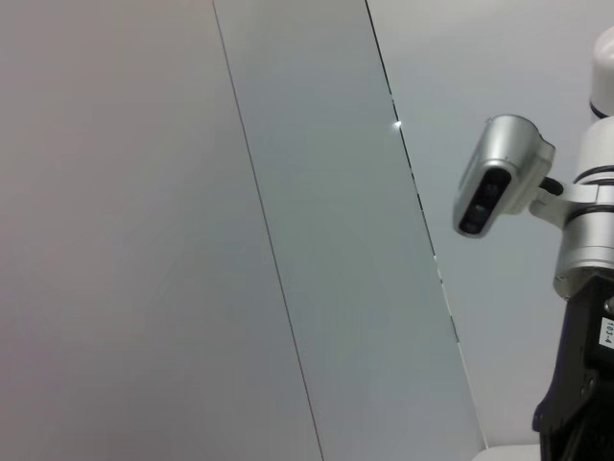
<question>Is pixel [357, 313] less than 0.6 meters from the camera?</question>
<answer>no</answer>
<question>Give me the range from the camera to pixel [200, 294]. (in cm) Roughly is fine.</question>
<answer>60 centimeters</answer>
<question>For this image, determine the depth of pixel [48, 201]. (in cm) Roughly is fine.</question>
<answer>50 centimeters</answer>
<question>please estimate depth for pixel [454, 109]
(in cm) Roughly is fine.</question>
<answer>93 centimeters</answer>
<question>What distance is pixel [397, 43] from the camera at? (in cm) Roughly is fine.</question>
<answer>95 centimeters</answer>
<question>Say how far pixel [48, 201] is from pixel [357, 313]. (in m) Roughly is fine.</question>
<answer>0.43 meters</answer>
